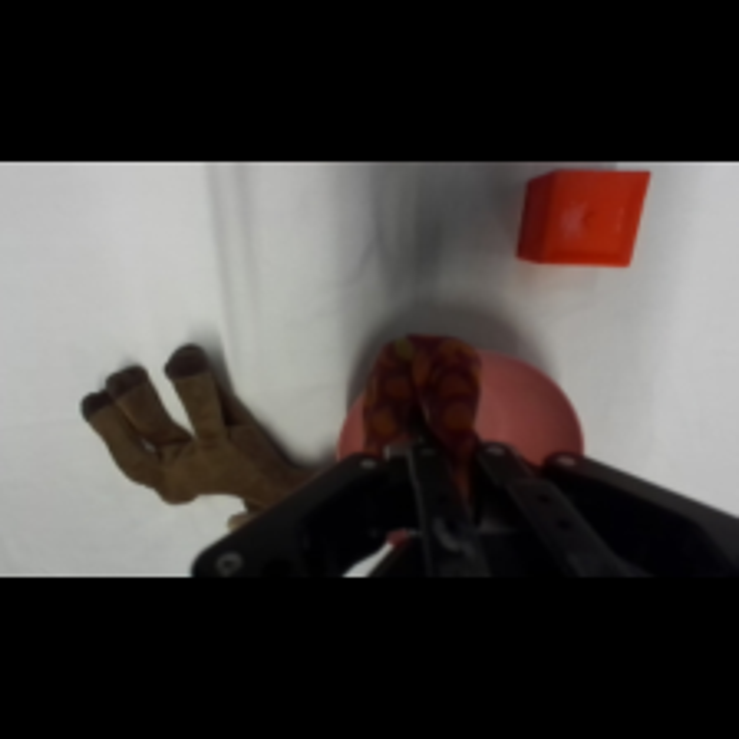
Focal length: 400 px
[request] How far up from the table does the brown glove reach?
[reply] Around 0.054 m.
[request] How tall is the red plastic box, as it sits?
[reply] Around 0.053 m.
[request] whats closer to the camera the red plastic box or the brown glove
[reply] The red plastic box.
